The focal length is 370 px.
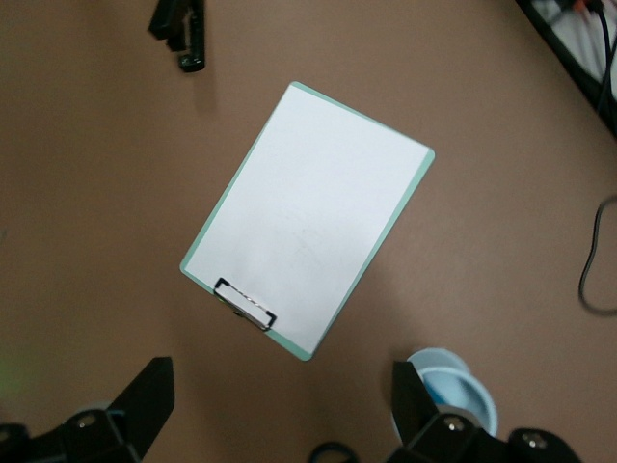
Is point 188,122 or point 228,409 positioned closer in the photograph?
point 228,409

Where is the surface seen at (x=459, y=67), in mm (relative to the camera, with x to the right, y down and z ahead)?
(189, -211, 471)

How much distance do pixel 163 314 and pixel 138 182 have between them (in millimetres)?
201

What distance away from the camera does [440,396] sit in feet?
1.379

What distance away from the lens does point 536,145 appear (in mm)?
438

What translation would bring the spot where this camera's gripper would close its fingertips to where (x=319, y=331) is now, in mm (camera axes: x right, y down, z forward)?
(22, 63, 303)

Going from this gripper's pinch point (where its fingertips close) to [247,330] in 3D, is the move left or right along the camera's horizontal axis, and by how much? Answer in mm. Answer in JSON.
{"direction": "left", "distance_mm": 73}

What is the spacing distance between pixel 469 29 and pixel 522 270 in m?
0.310

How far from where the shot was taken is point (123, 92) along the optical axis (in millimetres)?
585

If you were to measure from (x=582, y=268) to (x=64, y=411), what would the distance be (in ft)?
2.331

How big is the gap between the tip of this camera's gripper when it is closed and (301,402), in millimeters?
336

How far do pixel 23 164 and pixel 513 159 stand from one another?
0.740 meters

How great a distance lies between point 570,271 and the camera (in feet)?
1.357

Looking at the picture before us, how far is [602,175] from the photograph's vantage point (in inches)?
16.47

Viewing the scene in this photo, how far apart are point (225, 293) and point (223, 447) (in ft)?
0.646

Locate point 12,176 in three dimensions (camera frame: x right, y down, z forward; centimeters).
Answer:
(-49.9, -9.5, 61.7)

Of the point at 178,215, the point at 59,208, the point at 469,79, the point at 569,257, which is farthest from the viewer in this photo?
the point at 59,208

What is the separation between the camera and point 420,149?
0.467 meters

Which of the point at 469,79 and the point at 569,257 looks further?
the point at 469,79

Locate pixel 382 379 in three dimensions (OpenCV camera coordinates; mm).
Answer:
(85, 175, 445)

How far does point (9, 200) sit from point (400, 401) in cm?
72.5

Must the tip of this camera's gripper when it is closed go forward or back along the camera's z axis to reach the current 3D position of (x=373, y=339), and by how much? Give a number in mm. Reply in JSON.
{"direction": "forward", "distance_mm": 290}

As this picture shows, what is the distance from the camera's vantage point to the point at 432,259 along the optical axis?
0.449 meters

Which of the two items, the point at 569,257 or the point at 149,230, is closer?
the point at 569,257

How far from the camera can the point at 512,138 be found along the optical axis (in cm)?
44.5

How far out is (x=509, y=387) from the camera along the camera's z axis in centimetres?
41.3

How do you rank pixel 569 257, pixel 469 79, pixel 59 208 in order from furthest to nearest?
1. pixel 59 208
2. pixel 469 79
3. pixel 569 257
